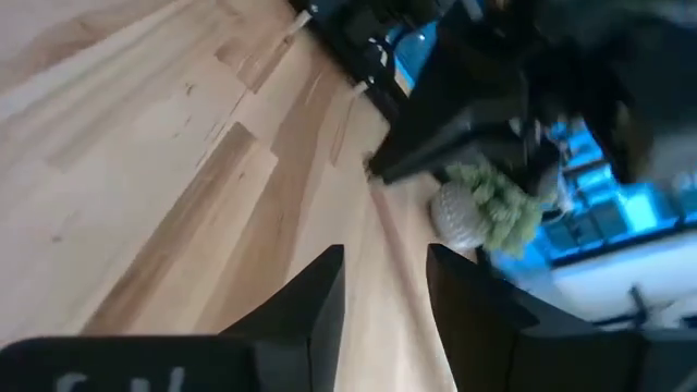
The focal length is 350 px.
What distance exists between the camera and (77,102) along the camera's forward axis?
0.180 metres

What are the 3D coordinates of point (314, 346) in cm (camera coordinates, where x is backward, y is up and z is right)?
(-6.1, -2.6, -0.7)

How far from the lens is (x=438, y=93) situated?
0.589 feet

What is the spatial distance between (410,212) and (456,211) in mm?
60

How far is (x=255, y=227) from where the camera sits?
0.783 ft

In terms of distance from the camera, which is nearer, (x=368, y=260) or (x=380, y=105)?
(x=368, y=260)

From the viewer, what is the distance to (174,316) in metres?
0.175

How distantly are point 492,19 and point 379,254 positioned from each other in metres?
0.228

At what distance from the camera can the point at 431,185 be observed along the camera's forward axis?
0.529 meters

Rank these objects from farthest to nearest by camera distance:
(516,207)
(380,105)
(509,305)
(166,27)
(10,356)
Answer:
(380,105) → (516,207) → (166,27) → (509,305) → (10,356)

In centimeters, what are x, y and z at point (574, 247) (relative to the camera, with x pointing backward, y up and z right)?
(-386.0, -57.2, 240.8)

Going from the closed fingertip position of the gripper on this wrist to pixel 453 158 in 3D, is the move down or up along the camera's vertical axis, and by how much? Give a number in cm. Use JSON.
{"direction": "up", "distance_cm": 3.9}

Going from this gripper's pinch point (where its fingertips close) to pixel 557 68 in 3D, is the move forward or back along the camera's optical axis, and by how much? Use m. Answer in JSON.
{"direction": "forward", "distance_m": 0.055}

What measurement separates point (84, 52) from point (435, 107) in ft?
0.637

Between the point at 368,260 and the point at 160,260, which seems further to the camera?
the point at 368,260

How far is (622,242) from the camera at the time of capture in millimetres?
3616

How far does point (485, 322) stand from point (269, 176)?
224 mm

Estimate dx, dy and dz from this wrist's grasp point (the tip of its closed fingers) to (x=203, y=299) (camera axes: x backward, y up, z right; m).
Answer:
(-0.080, -0.038, -0.093)

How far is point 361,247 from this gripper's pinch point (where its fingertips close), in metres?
0.217

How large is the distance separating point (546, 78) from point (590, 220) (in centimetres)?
434.2

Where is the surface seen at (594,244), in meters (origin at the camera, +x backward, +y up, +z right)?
(-3.741, -0.520, 2.546)

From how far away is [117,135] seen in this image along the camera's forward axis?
0.189m

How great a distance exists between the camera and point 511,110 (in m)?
0.175

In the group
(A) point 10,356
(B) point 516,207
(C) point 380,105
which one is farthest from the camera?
(C) point 380,105

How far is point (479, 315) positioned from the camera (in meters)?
0.069

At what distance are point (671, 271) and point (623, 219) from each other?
626 millimetres

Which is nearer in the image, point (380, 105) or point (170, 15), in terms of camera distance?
point (170, 15)
